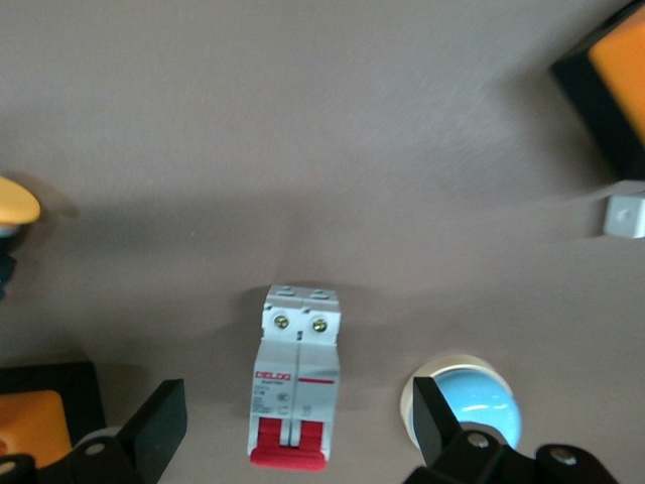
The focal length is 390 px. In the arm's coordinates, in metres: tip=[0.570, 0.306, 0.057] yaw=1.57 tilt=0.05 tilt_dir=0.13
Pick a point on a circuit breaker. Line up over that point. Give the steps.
Circuit breaker: at (295, 389)
Where the gripper would land: (299, 385)
Gap right in the image ~ -0.001 m
Gap up in the image ~ -0.001 m
Image right, in the arm's axes = (cos(yaw), sin(yaw)) = (cos(1.57), sin(1.57)) = (0.001, 1.000)
Image up, in the arm's axes = (-sin(yaw), cos(yaw)) = (-1.000, 0.001)
Move = gap right * image right + gap up * image up = -0.001 * (0.001, 1.000) + (-0.001) * (-1.000, 0.001) = (0.001, -0.001) m
Target = tip + move = (0.570, 0.306) + (0.001, -0.001) = (0.571, 0.305) m
Distance to move = sqrt(0.001**2 + (-0.001)**2) = 0.001 m
Lined up already (within 0.02 m)? 0.001 < 0.02, so yes
